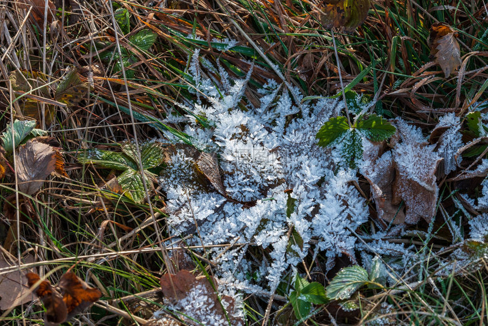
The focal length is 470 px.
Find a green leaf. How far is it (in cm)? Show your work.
Pixel: (109, 159)
Opposite edges: (79, 156), (137, 164)
Size in the image = √((137 - 79)² + (164 - 156)²) = 59 px
Actual size ≈ 4.6 cm
Distance = focal length × actual size / size in the image = 470 × 4.6 / 59 = 36.6 cm
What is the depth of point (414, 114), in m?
0.390
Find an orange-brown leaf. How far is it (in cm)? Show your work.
Pixel: (34, 165)
Opposite edges: (25, 192), (42, 143)
Size in the image = √((42 - 25)² + (192 - 143)²) = 52 px
Actual size ≈ 4.0 cm
Distance = focal length × actual size / size in the image = 470 × 4.0 / 52 = 36.2 cm
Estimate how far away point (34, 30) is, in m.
0.416
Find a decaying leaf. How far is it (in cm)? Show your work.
Pixel: (403, 177)
Opposite edges: (401, 120), (407, 222)
Size in the image = √((407 - 401)² + (222 - 120)²) = 102 px
Actual size ≈ 7.7 cm
Distance = focal length × actual size / size in the image = 470 × 7.7 / 102 = 35.5 cm
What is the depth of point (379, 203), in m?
0.353
